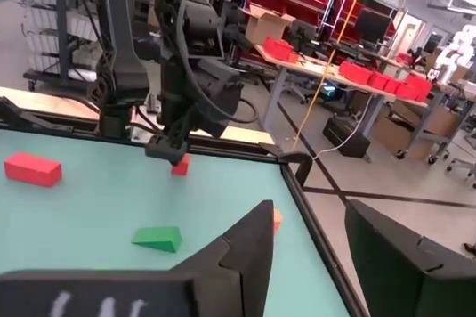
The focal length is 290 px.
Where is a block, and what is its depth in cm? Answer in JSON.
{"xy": [32, 169], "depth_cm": 40.1}
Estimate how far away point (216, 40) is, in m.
0.416
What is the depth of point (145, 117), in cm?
59.5
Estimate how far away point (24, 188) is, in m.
0.401
